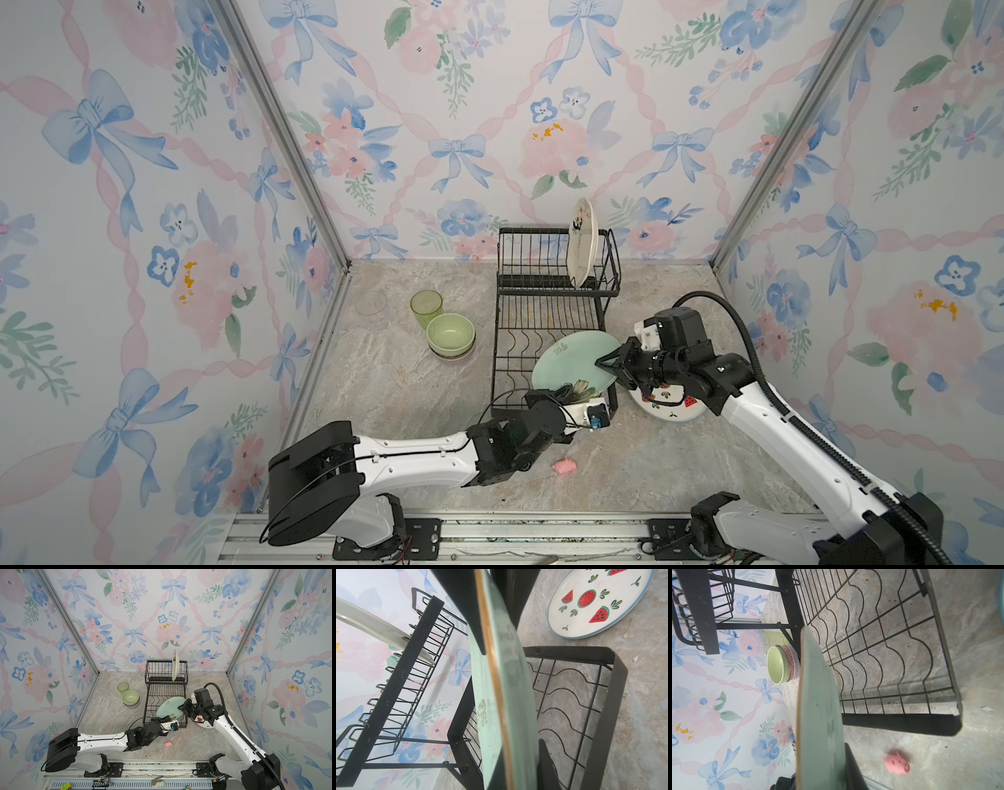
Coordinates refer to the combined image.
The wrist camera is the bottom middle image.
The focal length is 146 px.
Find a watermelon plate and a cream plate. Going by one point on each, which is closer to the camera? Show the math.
Watermelon plate: pixel (600, 590), depth: about 29.7 cm
Cream plate: pixel (361, 619), depth: about 18.2 cm
Depths: 18.2 < 29.7
Closer: cream plate
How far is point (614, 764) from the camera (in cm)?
18.8
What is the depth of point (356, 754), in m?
0.179
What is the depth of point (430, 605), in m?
0.216
